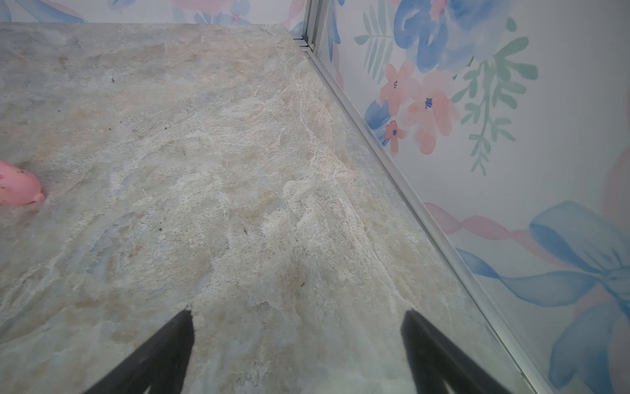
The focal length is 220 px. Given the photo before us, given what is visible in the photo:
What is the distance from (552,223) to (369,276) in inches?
6.79

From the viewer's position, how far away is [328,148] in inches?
11.54

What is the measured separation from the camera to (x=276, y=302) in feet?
0.614

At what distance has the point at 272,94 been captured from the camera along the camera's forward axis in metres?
0.336

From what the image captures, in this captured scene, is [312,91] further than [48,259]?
Yes

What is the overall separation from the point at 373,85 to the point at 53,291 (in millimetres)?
446

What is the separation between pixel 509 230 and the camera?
9.26 inches

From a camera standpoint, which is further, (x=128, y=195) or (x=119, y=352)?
(x=128, y=195)

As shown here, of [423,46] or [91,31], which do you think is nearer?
[423,46]

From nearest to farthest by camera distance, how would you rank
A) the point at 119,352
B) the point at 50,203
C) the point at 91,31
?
the point at 119,352
the point at 50,203
the point at 91,31

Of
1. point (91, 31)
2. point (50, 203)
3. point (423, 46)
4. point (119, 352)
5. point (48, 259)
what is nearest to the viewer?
point (119, 352)

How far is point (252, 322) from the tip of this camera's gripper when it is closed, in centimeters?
10.2

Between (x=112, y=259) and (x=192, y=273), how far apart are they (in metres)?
0.067

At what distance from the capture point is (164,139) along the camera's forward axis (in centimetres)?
26.1

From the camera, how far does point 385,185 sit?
27.4 centimetres

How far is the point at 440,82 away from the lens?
0.269 metres

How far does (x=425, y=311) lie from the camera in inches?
7.99

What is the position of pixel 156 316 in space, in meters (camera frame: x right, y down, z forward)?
(-0.112, 0.087, 0.171)

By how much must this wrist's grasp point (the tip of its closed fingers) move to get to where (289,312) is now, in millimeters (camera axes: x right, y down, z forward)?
(-9, 41, 91)

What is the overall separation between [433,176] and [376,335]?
0.216 metres

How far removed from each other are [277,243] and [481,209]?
9.37 inches

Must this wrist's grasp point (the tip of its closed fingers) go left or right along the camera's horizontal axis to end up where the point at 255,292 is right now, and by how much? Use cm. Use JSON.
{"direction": "left", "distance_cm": 3.8}

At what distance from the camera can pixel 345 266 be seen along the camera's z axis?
0.213m

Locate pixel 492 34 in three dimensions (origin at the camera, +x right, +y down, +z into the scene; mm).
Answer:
(185, -146, 214)

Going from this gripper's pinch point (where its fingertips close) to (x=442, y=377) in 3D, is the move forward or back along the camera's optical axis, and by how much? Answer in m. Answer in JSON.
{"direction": "back", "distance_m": 0.024}

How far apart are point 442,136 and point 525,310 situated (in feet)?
0.657

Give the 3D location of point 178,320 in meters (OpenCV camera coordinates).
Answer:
(-0.047, 0.045, 0.085)
